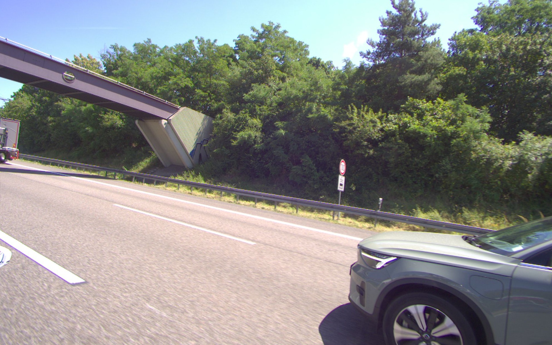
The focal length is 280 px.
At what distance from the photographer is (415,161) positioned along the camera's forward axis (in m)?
16.0

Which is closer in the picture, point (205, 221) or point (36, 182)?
point (205, 221)

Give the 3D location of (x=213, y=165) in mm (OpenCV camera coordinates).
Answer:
(-5345, -1211, 23917)

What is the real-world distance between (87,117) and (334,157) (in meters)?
29.7

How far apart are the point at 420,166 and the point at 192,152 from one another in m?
18.7

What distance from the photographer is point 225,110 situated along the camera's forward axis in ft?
87.1

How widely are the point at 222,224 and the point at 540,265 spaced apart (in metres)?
7.62

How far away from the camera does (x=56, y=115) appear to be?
40196 mm

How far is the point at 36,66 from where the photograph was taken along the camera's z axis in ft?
53.0

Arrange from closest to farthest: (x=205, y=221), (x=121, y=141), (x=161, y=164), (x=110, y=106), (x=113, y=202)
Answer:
(x=205, y=221), (x=113, y=202), (x=110, y=106), (x=161, y=164), (x=121, y=141)

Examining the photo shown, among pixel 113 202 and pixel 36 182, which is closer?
pixel 113 202

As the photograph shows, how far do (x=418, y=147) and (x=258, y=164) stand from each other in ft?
35.9

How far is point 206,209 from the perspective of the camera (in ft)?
38.8

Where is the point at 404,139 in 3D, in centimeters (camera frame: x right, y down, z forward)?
(760, -237, 1692)

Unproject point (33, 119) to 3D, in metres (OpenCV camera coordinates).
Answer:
(-35.75, -8.56, 41.67)

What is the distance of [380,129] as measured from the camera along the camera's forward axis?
17.3 metres

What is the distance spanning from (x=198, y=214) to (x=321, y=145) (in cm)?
1150

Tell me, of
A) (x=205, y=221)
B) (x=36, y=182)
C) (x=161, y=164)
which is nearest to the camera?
(x=205, y=221)

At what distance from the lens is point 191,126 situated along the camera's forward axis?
1001 inches

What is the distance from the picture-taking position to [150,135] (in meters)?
26.1

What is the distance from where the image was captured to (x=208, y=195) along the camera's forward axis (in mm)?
18423

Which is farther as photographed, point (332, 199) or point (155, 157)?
point (155, 157)

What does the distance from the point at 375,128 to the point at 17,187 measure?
18349 mm
